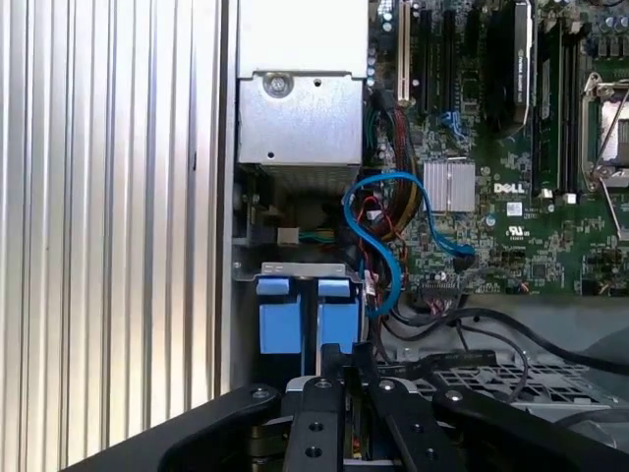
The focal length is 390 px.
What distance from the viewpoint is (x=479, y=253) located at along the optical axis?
33.8 centimetres

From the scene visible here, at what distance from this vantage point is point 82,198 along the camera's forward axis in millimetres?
360

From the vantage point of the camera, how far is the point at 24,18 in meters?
0.366

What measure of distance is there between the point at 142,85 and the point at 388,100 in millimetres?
236

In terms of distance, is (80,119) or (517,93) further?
(80,119)

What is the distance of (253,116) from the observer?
0.195 meters

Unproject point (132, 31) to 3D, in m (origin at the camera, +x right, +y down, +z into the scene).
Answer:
(-0.171, -0.197, 0.363)

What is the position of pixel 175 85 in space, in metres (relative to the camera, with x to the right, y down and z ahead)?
(-0.130, -0.146, 0.362)

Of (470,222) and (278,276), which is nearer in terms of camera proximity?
(278,276)

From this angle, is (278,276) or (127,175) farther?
(127,175)

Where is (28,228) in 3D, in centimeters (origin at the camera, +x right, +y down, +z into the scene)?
(-26.8, -1.2, 36.2)

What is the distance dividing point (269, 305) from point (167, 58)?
28.3cm

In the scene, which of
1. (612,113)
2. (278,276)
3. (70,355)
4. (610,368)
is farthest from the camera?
(70,355)

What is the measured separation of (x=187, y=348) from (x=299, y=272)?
0.207 m

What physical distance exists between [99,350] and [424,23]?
16.28 inches

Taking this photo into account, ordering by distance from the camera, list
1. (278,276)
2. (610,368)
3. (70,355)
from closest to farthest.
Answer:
(278,276) < (610,368) < (70,355)

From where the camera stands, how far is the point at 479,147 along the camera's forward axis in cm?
33.6

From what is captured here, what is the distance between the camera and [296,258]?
0.269 m

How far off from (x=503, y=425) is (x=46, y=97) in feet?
1.447

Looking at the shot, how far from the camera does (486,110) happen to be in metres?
0.317

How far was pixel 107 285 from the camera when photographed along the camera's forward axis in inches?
14.11

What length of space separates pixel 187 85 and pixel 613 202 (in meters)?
0.397

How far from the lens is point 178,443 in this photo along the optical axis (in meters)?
0.079
